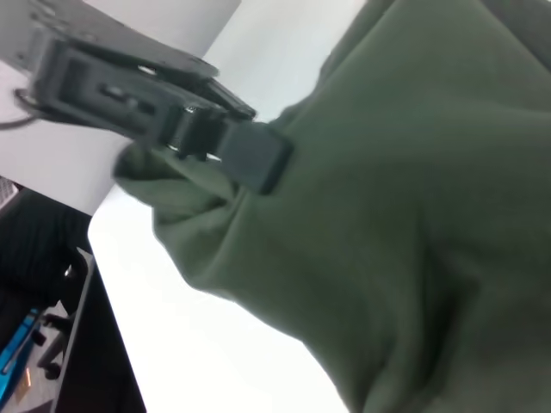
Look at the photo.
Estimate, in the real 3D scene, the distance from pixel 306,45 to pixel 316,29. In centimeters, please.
about 1.7 centimeters
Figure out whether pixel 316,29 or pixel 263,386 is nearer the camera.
pixel 263,386
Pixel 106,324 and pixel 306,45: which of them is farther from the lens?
pixel 106,324
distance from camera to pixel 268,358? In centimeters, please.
about 34.3 centimeters
